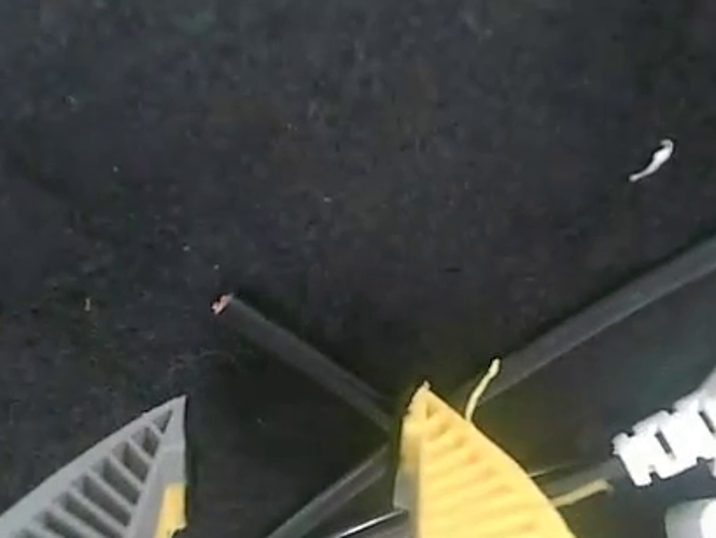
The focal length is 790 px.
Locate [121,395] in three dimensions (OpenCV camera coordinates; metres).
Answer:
(-0.039, 0.021, 0.127)

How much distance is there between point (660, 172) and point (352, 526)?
0.252 feet

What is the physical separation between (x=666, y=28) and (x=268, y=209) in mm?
55

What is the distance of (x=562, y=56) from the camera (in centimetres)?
10.5

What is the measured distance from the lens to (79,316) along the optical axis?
0.119 meters

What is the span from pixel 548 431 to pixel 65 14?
3.80 inches

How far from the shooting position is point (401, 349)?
12.6 centimetres

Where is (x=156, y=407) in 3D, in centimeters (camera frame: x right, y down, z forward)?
(-3.2, 2.2, 12.5)

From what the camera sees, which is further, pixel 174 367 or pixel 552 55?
pixel 174 367

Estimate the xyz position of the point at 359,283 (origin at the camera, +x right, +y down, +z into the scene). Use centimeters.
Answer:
(0.0, 0.2, 11.9)

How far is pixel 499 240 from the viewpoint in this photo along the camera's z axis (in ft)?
0.385

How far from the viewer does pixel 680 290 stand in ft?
0.401

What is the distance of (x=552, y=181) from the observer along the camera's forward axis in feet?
0.372

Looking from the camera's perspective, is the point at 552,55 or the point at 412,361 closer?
the point at 552,55

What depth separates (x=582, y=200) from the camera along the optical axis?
4.53 inches

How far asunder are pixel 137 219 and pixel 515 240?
0.178 ft

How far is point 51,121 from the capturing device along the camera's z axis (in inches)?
4.10

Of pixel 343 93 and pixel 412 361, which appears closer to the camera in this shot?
pixel 343 93

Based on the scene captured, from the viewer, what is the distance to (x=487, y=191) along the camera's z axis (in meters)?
0.114

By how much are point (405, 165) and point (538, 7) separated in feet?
0.082

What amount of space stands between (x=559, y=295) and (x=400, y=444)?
0.033m
